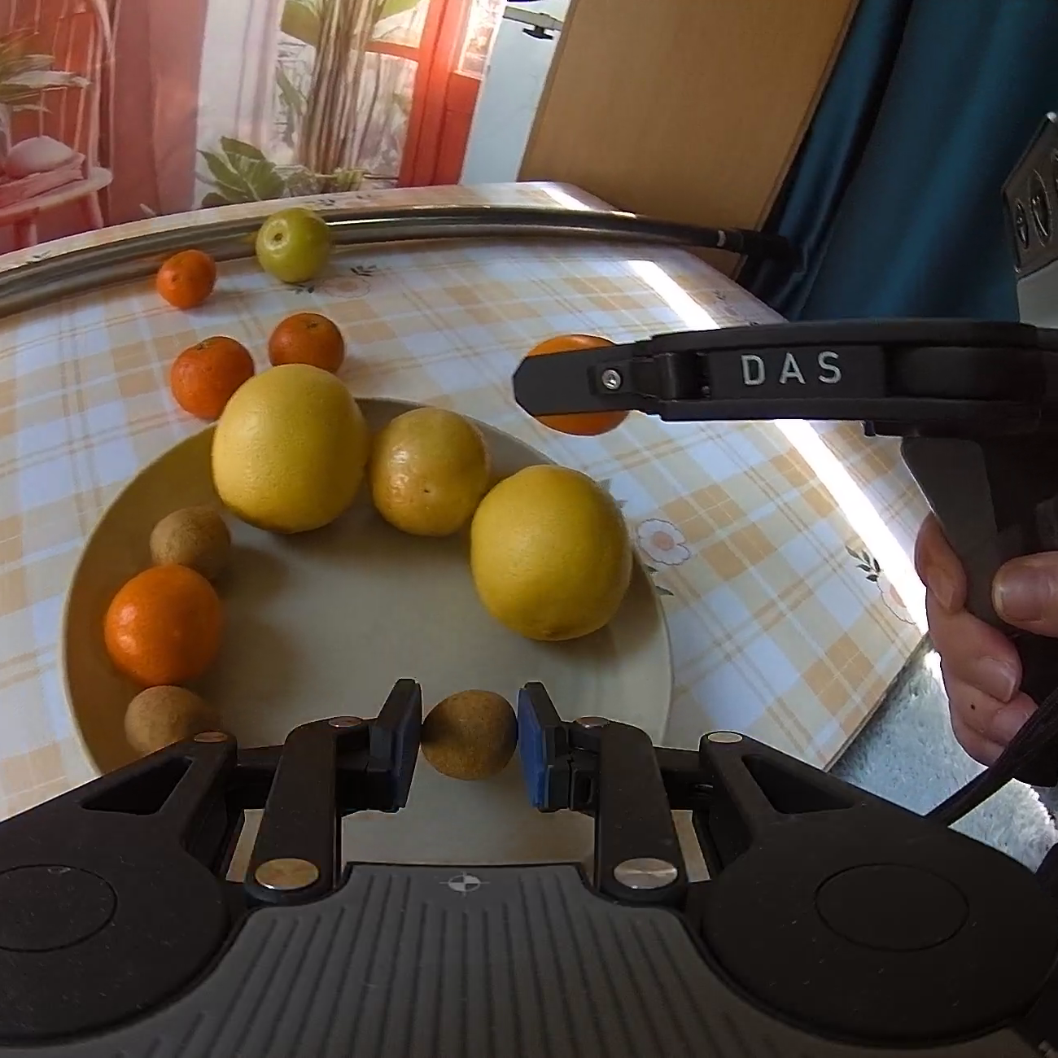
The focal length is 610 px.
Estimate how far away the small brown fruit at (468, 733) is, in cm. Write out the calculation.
True span ≈ 2.1 cm
Opposite edges: (468, 690), (468, 779)
Span in the image = 779 - 690 = 89 px
Distance = focal length * true span / span in the image = 610 * 2.1 / 89 = 14.4 cm
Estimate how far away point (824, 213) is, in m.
0.56
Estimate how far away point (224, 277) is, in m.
0.34
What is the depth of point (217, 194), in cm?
65.1
